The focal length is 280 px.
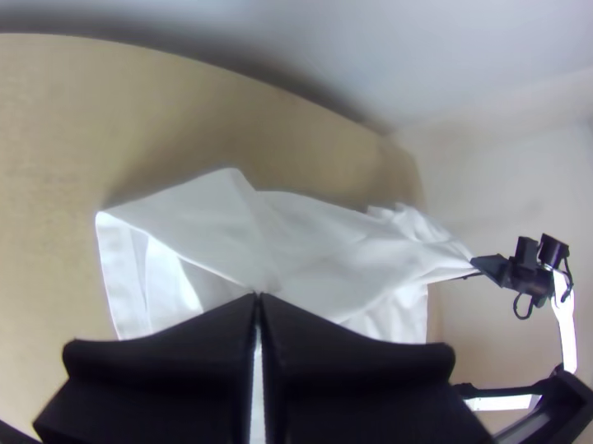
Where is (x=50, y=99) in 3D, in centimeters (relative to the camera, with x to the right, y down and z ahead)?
(-18.5, -9.9, 14.2)

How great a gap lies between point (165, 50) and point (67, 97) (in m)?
0.358

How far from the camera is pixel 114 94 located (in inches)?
7.36

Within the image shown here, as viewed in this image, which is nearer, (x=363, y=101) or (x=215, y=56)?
(x=215, y=56)

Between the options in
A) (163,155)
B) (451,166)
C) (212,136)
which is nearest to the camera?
(163,155)

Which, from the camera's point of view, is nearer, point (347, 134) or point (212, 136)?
point (212, 136)

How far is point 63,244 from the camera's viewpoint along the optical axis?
14.2 cm

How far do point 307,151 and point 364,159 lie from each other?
181 mm

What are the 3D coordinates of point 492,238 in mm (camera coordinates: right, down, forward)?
(1329, 97, 1573)

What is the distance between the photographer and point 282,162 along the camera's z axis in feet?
1.094

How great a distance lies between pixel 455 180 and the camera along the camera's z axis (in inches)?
66.63

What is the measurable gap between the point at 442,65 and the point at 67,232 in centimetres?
87.7

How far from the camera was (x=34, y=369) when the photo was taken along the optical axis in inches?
4.07

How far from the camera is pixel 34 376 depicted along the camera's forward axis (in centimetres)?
10.2

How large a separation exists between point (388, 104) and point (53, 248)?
3.145ft

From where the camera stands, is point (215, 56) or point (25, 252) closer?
point (25, 252)

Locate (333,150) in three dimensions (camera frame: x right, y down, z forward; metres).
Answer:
(0.059, -0.112, 0.433)

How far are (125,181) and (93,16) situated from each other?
0.364 metres

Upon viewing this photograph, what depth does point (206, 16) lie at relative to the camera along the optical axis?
1.237 feet

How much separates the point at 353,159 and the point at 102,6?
500 millimetres

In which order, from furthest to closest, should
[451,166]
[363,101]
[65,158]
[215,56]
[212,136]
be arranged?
[451,166] > [363,101] > [215,56] > [212,136] > [65,158]

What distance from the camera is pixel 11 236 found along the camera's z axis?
0.370 ft

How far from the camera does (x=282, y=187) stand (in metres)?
0.314
